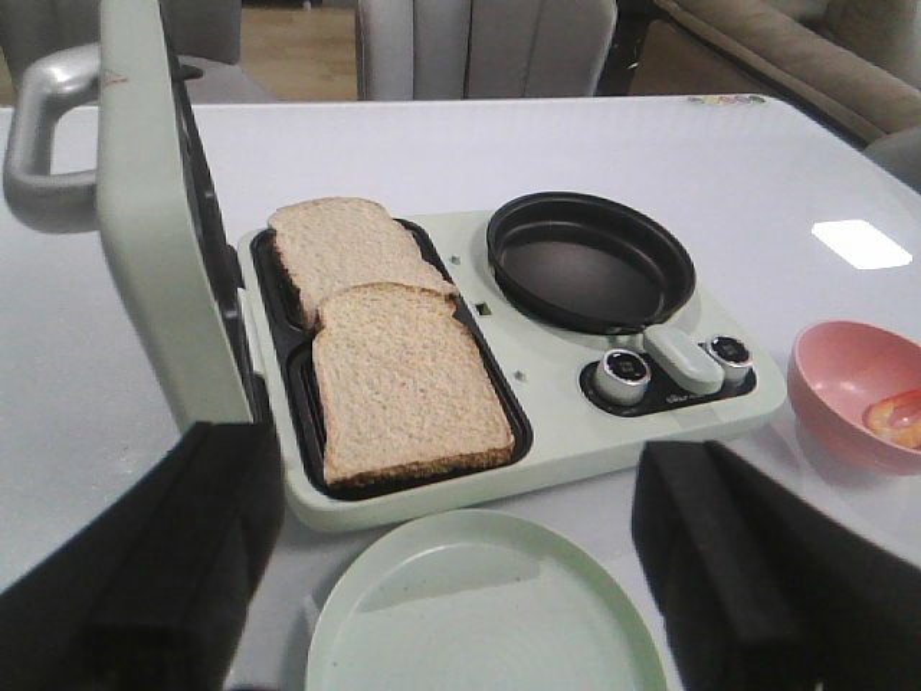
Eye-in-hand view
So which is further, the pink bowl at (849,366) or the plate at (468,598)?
Probably the pink bowl.
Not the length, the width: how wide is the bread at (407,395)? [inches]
4.0 in wide.
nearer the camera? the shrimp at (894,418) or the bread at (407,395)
The bread is closest.
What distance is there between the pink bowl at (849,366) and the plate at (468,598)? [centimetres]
The distance is about 36.8 cm.
